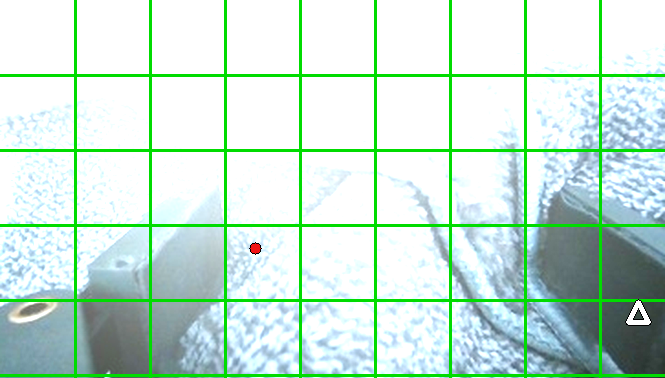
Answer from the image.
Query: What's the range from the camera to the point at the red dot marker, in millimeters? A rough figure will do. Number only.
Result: 93
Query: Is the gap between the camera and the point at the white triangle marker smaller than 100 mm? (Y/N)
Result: Y
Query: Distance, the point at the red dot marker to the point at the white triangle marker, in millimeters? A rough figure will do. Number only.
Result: 75
